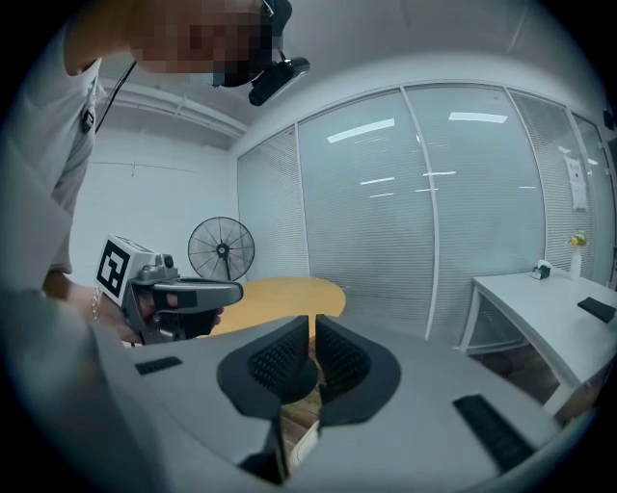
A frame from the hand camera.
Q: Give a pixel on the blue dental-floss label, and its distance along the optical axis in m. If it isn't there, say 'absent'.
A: absent
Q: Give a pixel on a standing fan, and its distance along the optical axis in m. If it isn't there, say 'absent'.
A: (223, 247), 1.551 metres
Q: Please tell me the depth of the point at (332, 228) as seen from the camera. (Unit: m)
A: Around 1.259 metres
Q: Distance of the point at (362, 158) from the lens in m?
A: Around 1.051 metres
